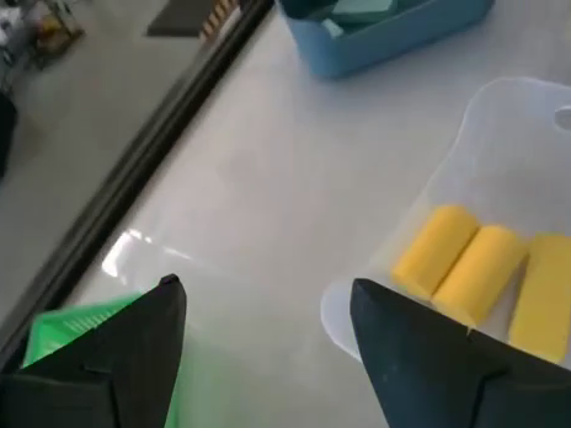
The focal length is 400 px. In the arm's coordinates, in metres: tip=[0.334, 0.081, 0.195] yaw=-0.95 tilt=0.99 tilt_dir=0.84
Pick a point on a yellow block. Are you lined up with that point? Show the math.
Yellow block: pixel (540, 326)
Spot straight below the gripper: (346, 413)
Error right in the image ≈ 0.119 m
Error up in the image ≈ 0.034 m
Image right, in the arm's axes = (cos(yaw), sin(yaw)) = (cos(-0.95), sin(-0.95)) = (0.582, -0.813)
Image up, in the arm's axes = (-sin(yaw), cos(yaw)) = (0.813, 0.582)
Move = error right × image right + error up × image up = 0.119 × (0.582, -0.813) + 0.034 × (0.813, 0.582) = (0.097, -0.077) m
New position = tip + move = (0.334, 0.081) + (0.097, -0.077) = (0.431, 0.004) m
Distance to move = √(0.097² + (-0.077)²) = 0.124 m
Lined up (within 0.02 m)? 0.124 ≥ 0.02, so no
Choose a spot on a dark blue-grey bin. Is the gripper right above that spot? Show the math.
Dark blue-grey bin: pixel (422, 20)
Spot straight below the gripper: (346, 413)
Error right in the image ≈ 0.123 m
Error up in the image ≈ 0.306 m
Image right, in the arm's axes = (cos(yaw), sin(yaw)) = (cos(-0.95), sin(-0.95)) = (0.582, -0.813)
Image up, in the arm's axes = (-sin(yaw), cos(yaw)) = (0.813, 0.582)
Move = error right × image right + error up × image up = 0.123 × (0.582, -0.813) + 0.306 × (0.813, 0.582) = (0.320, 0.078) m
New position = tip + move = (0.334, 0.081) + (0.320, 0.078) = (0.654, 0.159) m
Distance to move = √(0.320² + 0.078²) = 0.329 m
Lined up (within 0.02 m)? 0.329 ≥ 0.02, so no
